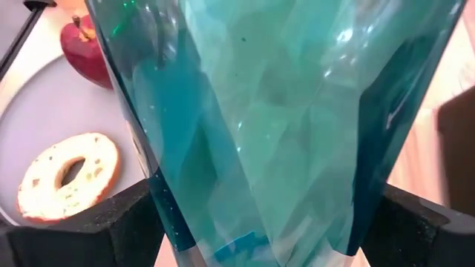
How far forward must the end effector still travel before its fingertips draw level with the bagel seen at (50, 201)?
about 0.113 metres
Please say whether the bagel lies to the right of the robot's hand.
no
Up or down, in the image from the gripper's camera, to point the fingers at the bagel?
down
